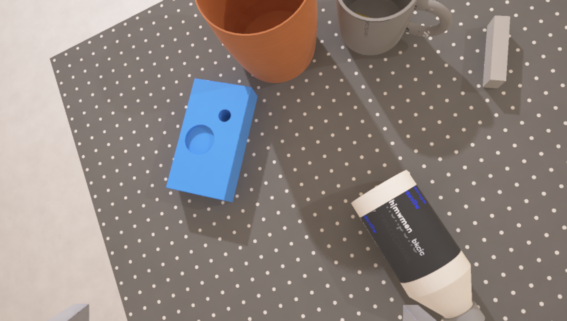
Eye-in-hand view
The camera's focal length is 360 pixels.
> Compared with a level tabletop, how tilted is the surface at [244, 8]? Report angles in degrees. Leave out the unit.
84
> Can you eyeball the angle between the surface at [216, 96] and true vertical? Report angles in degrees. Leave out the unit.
90
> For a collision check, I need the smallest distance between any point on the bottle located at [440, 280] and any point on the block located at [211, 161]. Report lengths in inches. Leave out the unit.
4.7
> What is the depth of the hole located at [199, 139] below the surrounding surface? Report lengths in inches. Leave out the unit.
0.2
